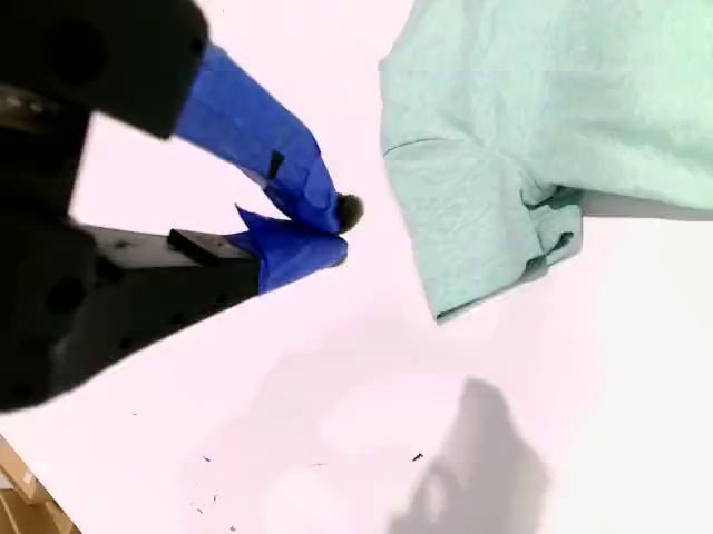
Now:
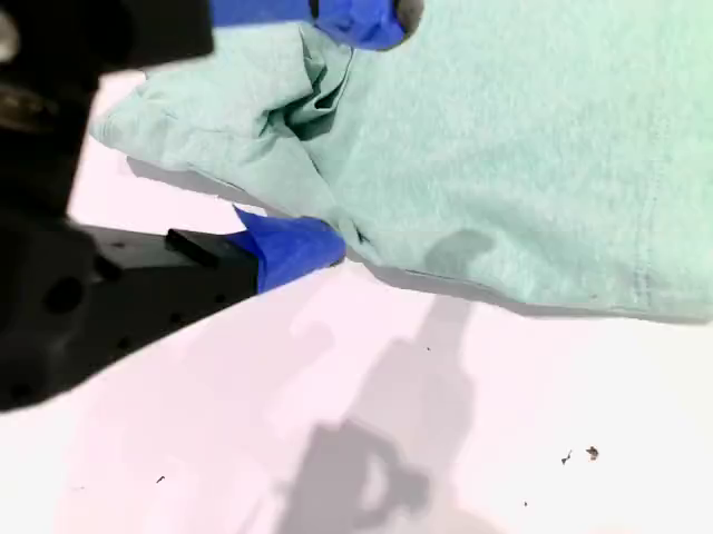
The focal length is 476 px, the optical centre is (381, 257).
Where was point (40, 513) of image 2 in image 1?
[274, 488]
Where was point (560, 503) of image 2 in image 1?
out of view
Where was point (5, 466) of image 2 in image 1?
[224, 439]
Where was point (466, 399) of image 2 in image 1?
out of view
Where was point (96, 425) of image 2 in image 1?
[330, 396]
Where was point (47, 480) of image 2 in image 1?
[278, 453]
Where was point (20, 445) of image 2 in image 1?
[239, 417]
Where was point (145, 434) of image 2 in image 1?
[396, 406]
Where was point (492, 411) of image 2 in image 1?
out of view
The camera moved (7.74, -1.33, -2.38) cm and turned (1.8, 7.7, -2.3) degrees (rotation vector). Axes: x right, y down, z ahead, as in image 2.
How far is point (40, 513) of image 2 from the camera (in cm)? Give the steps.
Match in image 1: (274, 488)
Lens distortion: too large to triangulate
Depth ≈ 23.0 cm
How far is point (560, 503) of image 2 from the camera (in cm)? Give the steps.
Match in image 1: out of view, so can't triangulate
Depth ≈ 12.3 cm
